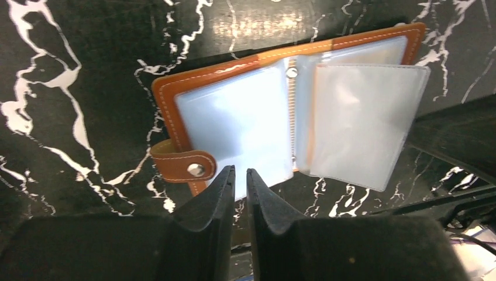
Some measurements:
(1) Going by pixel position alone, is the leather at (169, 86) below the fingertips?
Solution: no
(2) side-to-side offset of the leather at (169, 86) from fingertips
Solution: left 35 millimeters
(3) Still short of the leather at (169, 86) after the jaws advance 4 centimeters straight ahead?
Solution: no
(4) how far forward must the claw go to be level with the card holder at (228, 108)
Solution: approximately 25 millimeters
